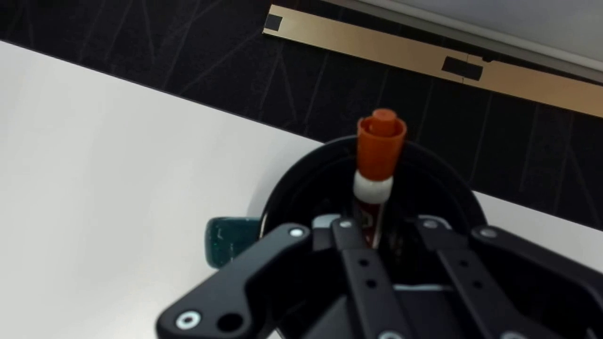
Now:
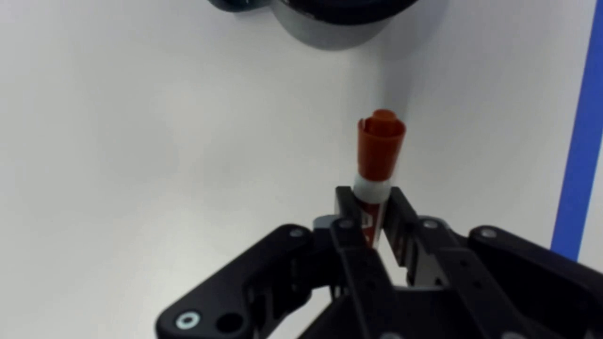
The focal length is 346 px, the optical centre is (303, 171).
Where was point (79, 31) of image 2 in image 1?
[76, 230]
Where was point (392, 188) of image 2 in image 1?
on the gripper
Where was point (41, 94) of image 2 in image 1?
[8, 285]
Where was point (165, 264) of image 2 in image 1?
out of view
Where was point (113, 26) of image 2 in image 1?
[111, 232]
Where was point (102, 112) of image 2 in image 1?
[64, 319]
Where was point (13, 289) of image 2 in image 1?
out of view
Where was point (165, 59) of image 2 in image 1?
[152, 277]
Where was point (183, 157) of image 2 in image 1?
out of view
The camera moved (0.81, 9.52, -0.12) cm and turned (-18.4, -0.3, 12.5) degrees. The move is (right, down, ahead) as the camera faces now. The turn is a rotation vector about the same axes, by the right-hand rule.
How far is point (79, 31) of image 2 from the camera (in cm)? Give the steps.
Match in image 1: (76, 230)
Lens distortion: small
Without the rotation = (76, 230) rotated by (18.4, 0.3, -12.5) degrees = (90, 165)
Parallax in y = 165 - 31 = 134 px
Pixels from centre = 165 - 171 = -6 px
Depth = (focal length * move down - pixels from centre * move ahead) / parallax = (346 * 9.52 - (-6) * (-0.12)) / 134 = (3293.92 - 0.72) / 134 = 3293.2 / 134 = 24.6 cm
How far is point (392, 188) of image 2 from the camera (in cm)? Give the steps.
Match in image 1: it moves with the camera, so can't triangulate
Estimated depth ~ 16.0 cm
